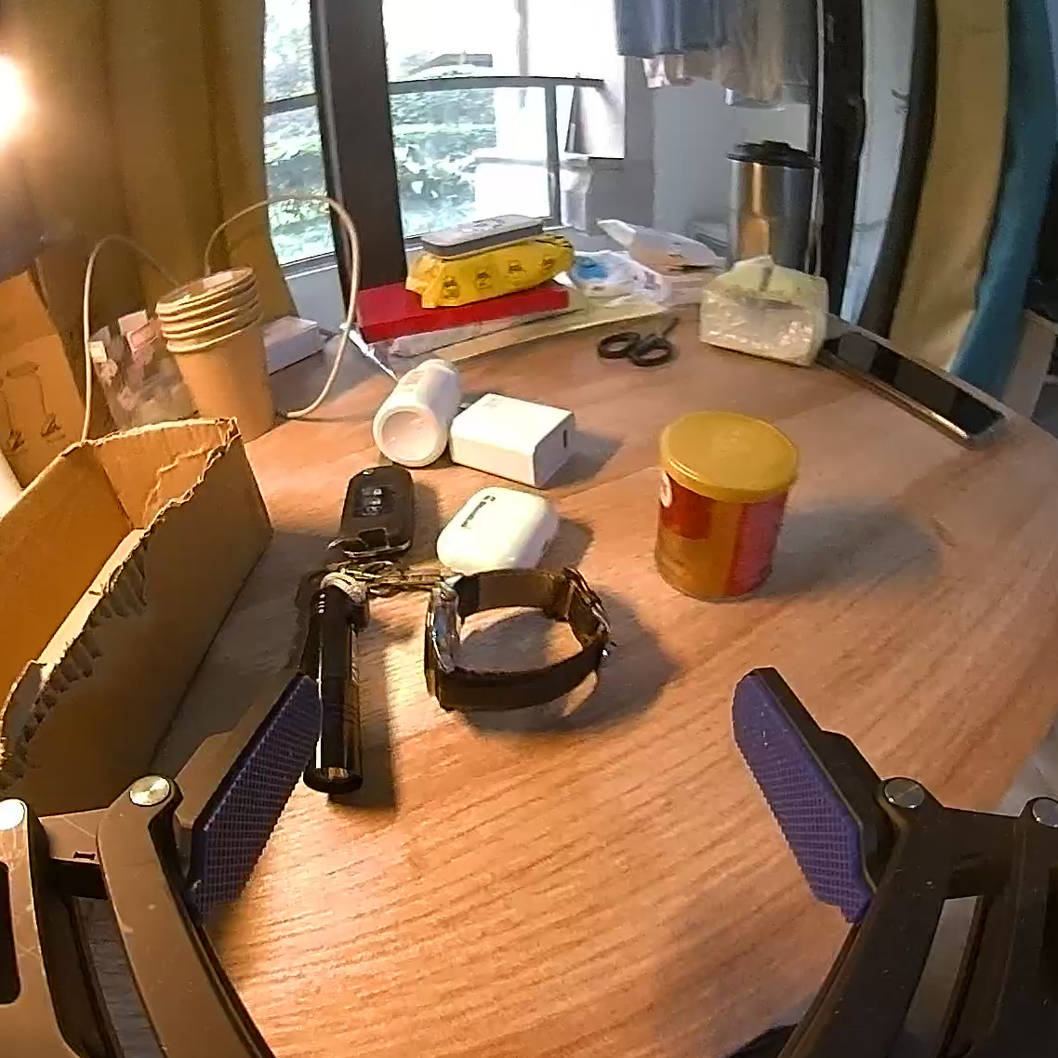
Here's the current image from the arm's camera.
<question>To carry something from the black flashlight over to the white charger block @ (512, 438), which direction in the camera image does the arm travel, left or right?</question>
<answer>right</answer>
<question>Would the lens need a longer focus distance for the white bottle @ (416, 413) than for the black flashlight?</question>
<answer>yes</answer>
<question>Suppose you skip the white charger block @ (512, 438) except when it is nearer the camera than the black flashlight. Do you skip the white charger block @ (512, 438)?</question>
<answer>yes</answer>
